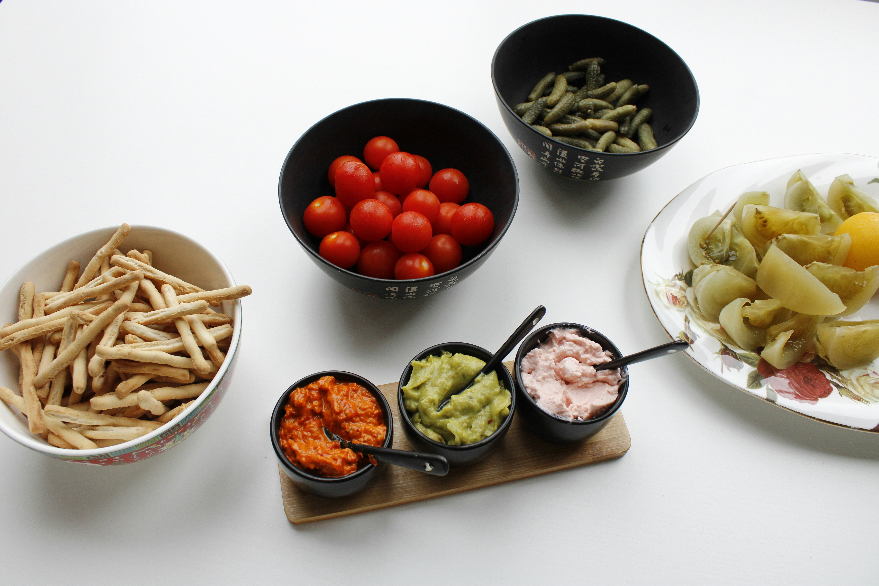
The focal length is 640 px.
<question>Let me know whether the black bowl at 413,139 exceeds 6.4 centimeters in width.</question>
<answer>yes</answer>
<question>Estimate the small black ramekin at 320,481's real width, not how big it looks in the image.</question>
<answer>My estimate is 6.7 centimeters.</answer>
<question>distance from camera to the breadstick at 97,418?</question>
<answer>33.8 centimeters.</answer>
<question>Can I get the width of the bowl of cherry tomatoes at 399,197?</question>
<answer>Looks like 15.9 centimeters.</answer>
